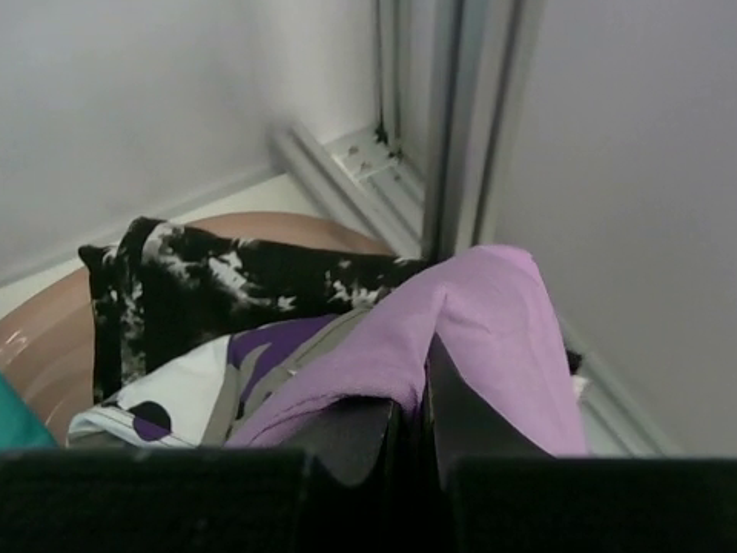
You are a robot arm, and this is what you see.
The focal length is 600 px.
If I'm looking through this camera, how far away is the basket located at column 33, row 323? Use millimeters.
479 millimeters

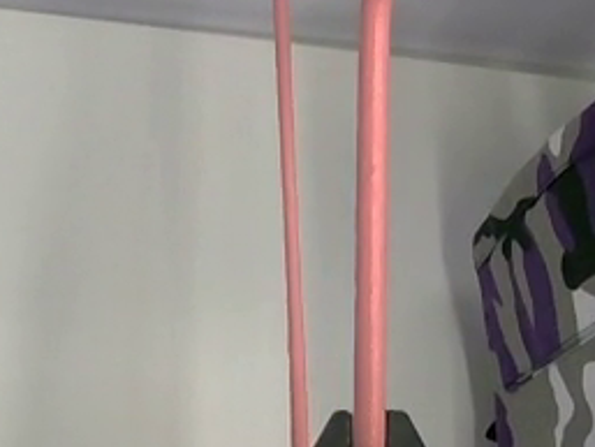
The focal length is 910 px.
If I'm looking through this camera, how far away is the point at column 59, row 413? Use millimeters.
489 millimeters

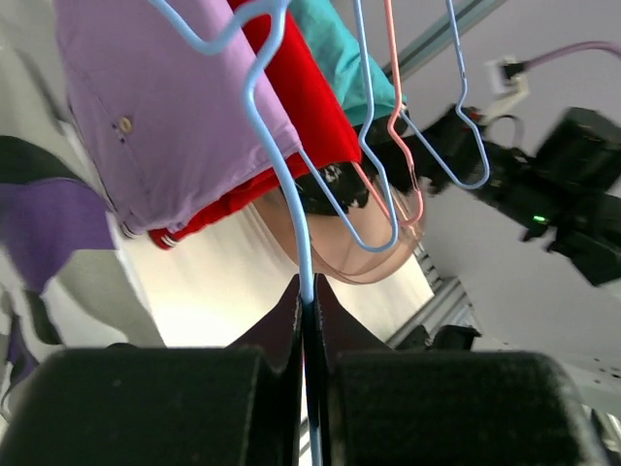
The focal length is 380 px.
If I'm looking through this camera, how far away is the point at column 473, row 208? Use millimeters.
798 millimeters

